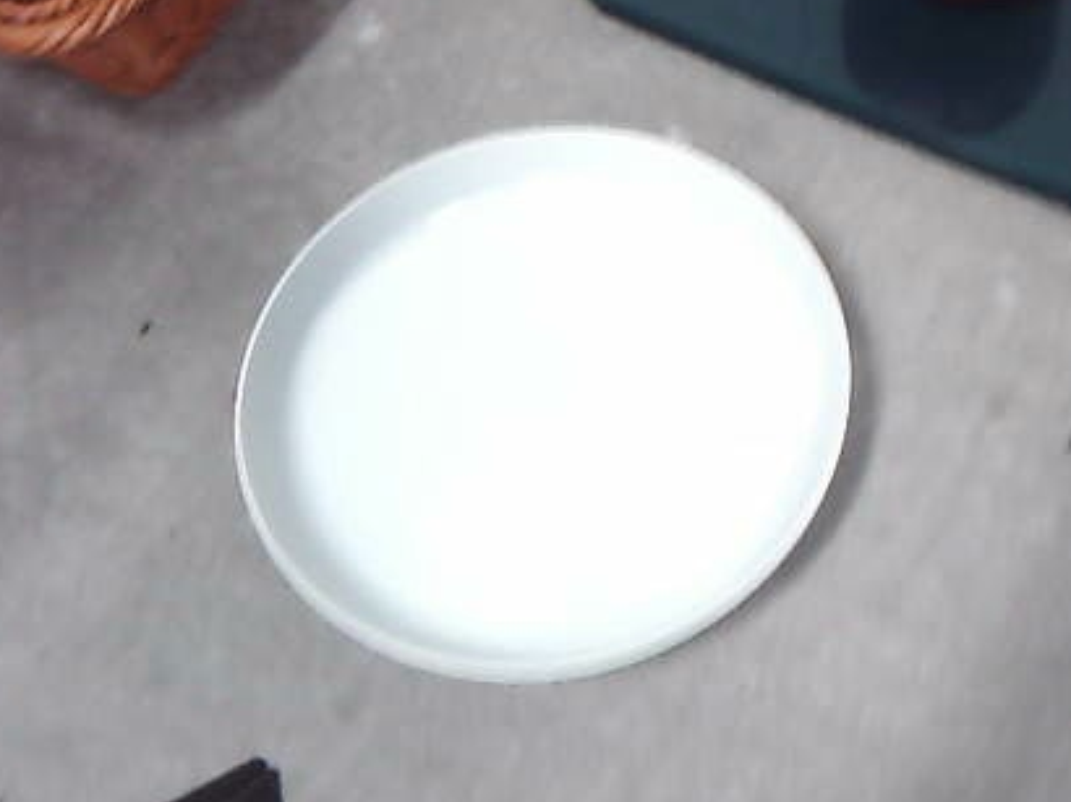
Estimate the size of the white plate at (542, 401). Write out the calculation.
Real size ≈ 18.6 cm
Edge pixels: (233, 404), (850, 404)
Apparent size = 850 - 233 = 617 px
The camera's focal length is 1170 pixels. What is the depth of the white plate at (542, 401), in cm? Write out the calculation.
Depth = focal length * real size / apparent size = 1170 * 18.6 / 617 = 35.3 cm
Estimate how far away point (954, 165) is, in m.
0.40
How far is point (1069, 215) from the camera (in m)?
0.39
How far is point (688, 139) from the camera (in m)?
0.41
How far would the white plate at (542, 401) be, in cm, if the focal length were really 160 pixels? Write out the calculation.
Depth = focal length * real size / apparent size = 160 * 18.6 / 617 = 4.8 cm
